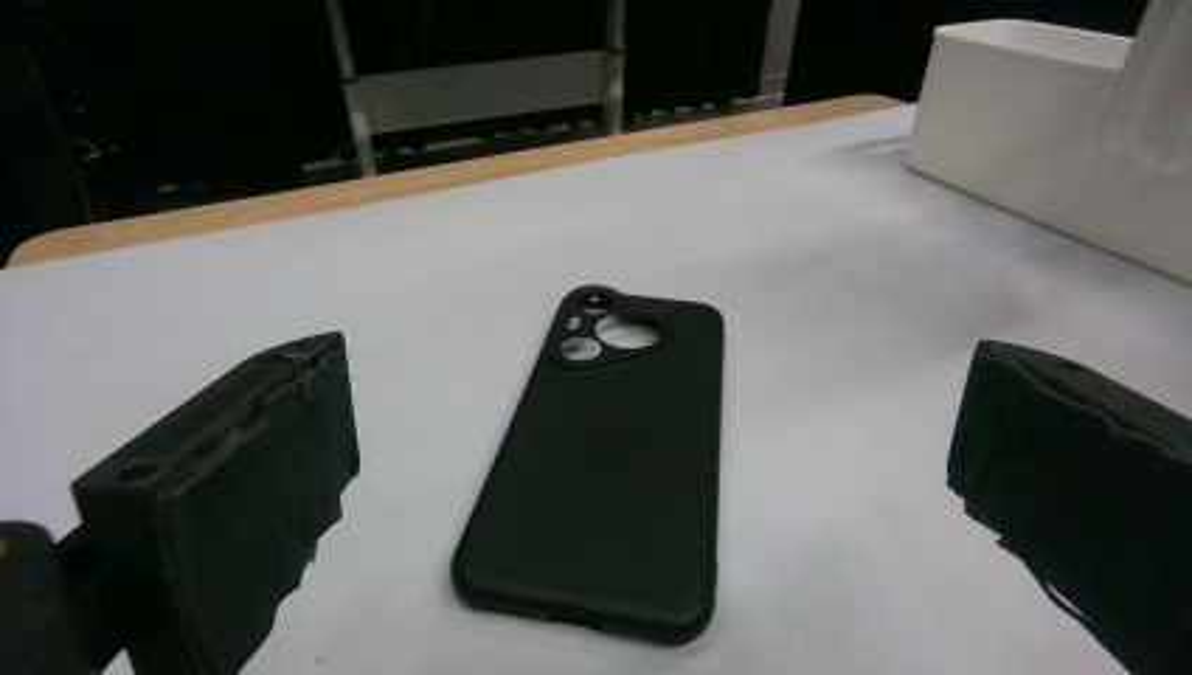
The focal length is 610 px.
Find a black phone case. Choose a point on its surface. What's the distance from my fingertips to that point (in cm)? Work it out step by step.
Where the fingertips would meet: pixel (648, 379), depth ≈ 11.4 cm
Black phone case: pixel (605, 451), depth ≈ 21.4 cm
Forward = object depth - fingertip depth = 21.4 - 11.4 = 10.0 cm
Right of the fingertips ≈ -0.6 cm
Down from the fingertips ≈ 3.2 cm
Total distance = √(forward² + right² + down²) = √(10.0² + (-0.6)² + 3.2²) = 10.5 cm
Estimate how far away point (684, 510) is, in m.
0.19
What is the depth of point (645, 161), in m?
0.47
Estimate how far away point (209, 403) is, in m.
0.07
